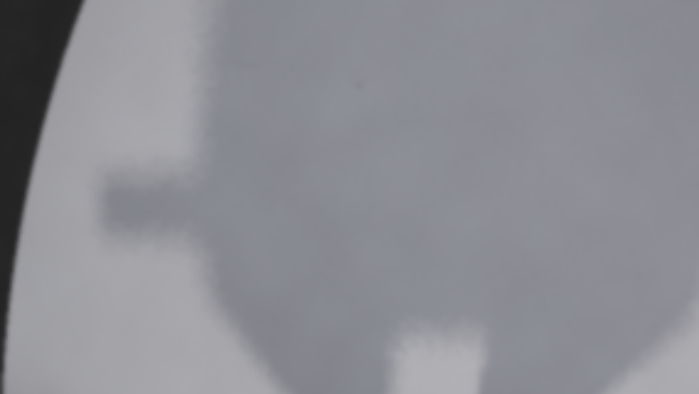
* **measured depth of the spot at <308, 30>:** 89 mm.
* **the spot at <308, 30> / the spot at <673, 185> distance:** 67 mm.
* **depth to the spot at <353, 82>:** 89 mm.
* **viewer distance to the spot at <483, 11>:** 84 mm.
* **the spot at <673, 185> camera range:** 81 mm.
* **the spot at <663, 311> distance from lens:** 82 mm.
* **the spot at <242, 107> depth (from camera):** 92 mm.
* **the spot at <33, 104> range from camera:** 100 mm.
